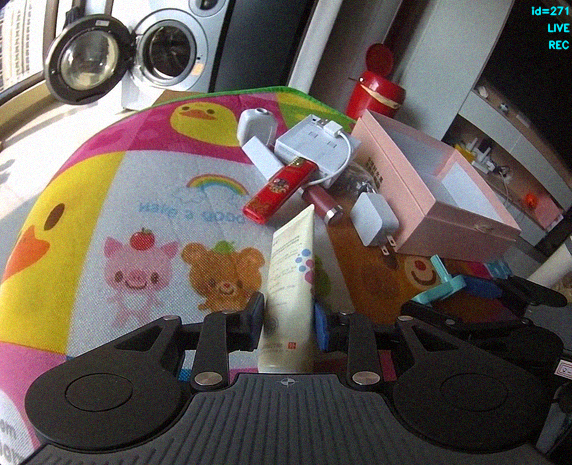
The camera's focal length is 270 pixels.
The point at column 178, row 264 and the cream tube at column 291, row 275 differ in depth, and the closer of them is the cream tube at column 291, row 275.
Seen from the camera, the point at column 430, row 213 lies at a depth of 8.3 inches.
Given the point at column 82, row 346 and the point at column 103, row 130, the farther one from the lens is the point at column 103, row 130.
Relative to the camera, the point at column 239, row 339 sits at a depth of 3.8 inches.
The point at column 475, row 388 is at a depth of 1.8 inches.
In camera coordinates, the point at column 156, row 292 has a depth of 5.9 inches.
